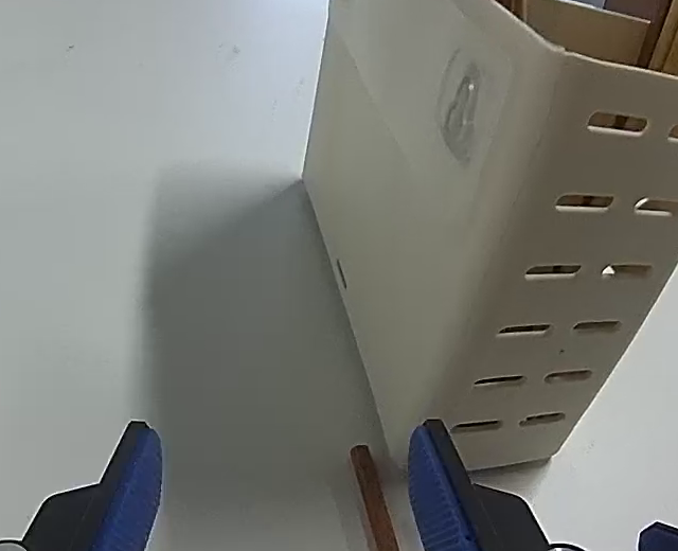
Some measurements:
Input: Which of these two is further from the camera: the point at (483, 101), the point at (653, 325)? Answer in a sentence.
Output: Between the point at (653, 325) and the point at (483, 101), the one that lies farther from the camera is the point at (653, 325).
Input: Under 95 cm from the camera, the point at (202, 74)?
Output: Yes
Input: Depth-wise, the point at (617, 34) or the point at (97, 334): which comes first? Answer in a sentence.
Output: Of the point at (617, 34) and the point at (97, 334), the camera is closer to the point at (617, 34).
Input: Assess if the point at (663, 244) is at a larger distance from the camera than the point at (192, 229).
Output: No
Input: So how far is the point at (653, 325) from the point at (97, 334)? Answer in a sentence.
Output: From the point at (653, 325) to the point at (97, 334) it is 27.4 cm.
